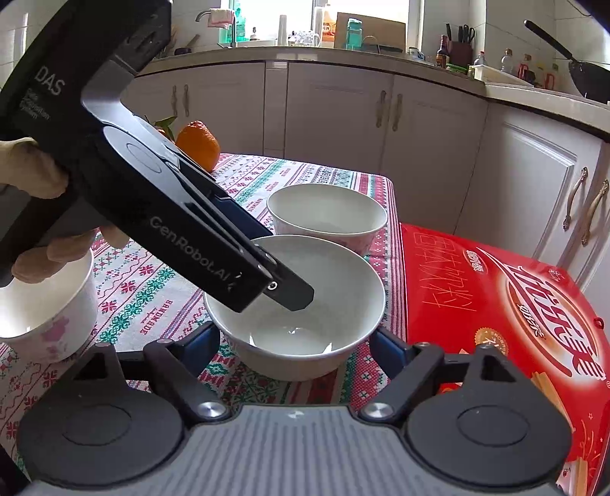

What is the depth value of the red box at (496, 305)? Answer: About 24.8 cm.
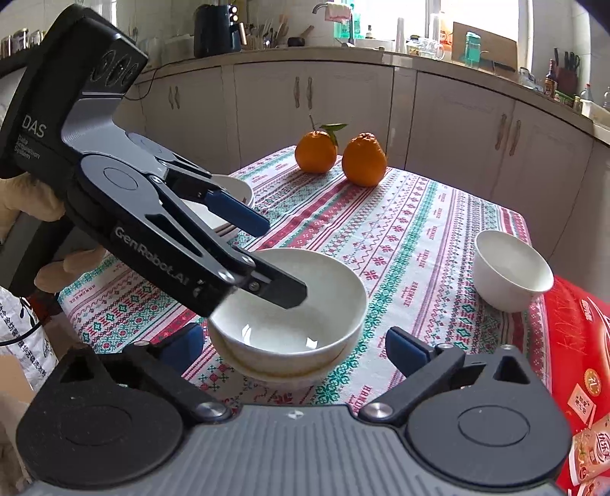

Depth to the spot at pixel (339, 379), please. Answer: About 21.1 cm.
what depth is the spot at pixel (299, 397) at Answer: About 19.9 cm.
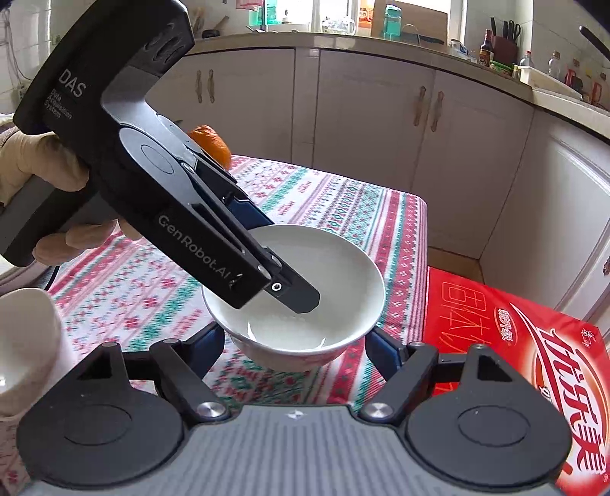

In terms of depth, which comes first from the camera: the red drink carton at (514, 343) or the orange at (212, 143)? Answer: The red drink carton.
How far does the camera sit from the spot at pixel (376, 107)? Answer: About 81.9 cm.
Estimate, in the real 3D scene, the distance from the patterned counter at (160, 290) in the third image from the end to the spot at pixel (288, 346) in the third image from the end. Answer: About 13.2 cm.
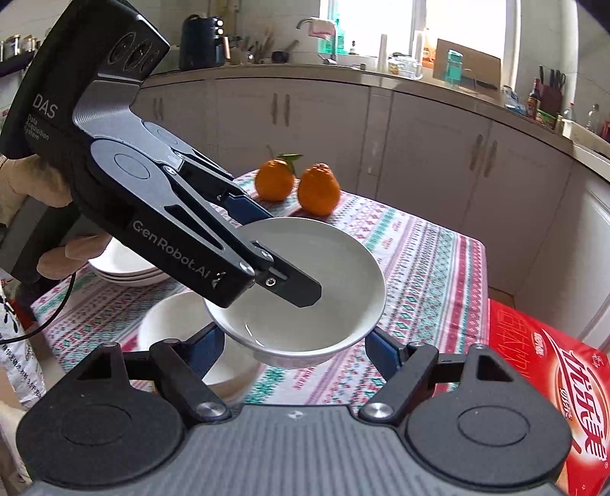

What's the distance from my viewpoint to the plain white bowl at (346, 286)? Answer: About 18.1 cm.
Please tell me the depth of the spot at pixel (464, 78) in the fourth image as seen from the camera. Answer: About 95.4 cm.
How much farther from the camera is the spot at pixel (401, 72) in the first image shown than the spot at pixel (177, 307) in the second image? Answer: 49.8 cm.
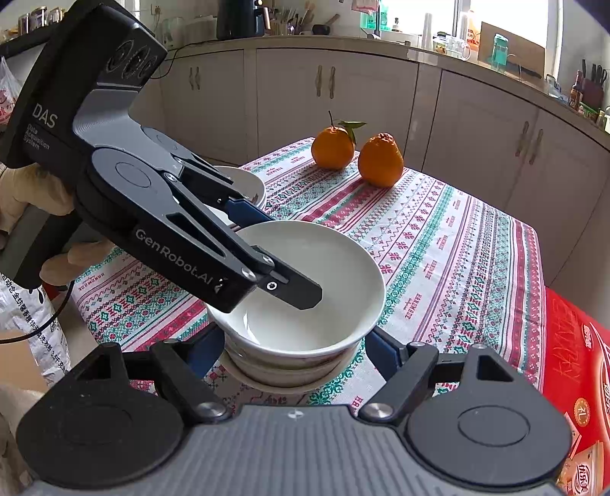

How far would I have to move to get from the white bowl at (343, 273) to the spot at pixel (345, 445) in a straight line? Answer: About 14.4 cm.
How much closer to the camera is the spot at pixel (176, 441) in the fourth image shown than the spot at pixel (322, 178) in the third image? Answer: 41.3 cm.
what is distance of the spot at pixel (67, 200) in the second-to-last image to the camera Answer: About 9.8 cm.
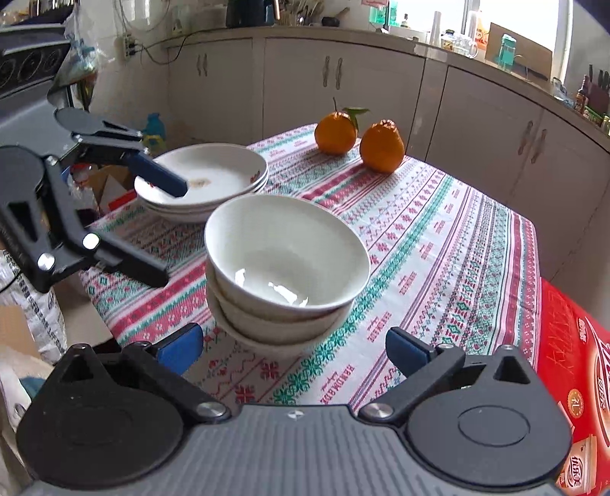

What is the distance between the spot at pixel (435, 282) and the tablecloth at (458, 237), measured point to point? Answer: About 11.7 cm.
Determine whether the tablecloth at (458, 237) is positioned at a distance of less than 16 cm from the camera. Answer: No.
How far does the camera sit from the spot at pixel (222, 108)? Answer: About 143.7 cm.
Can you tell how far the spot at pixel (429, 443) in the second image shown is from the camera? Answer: About 4.3 cm.
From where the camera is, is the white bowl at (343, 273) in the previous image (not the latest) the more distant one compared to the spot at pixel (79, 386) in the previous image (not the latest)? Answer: Yes.
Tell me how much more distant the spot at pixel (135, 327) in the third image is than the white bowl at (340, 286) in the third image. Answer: About 3.5 cm.
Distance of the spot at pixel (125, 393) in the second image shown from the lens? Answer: About 5.5 cm.
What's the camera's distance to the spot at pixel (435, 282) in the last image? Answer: About 29.4 cm.
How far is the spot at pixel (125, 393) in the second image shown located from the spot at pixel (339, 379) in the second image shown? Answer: About 18.4 cm.
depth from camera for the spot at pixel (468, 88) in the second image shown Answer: About 72.4 cm.
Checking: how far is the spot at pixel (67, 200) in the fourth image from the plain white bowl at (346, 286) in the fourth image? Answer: About 16.7 cm.
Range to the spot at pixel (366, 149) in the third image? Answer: About 92.8 cm.
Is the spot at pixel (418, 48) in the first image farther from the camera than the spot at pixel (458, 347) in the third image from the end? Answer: Yes.
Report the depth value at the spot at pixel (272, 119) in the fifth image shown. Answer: About 125.7 cm.
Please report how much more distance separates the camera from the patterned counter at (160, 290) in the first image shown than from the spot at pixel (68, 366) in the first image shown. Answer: About 8.3 cm.
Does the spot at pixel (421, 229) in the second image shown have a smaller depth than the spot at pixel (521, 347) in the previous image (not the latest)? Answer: No.
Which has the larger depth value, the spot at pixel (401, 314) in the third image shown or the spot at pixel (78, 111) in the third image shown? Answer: The spot at pixel (401, 314) in the third image shown.
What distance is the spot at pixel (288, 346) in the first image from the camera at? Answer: About 16.8 cm.
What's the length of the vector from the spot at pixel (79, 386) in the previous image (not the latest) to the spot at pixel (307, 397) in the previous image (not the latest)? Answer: About 18.8 cm.
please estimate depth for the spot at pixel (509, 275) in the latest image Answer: About 31.1 cm.
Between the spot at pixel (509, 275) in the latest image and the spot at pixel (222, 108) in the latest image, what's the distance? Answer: About 161.8 cm.
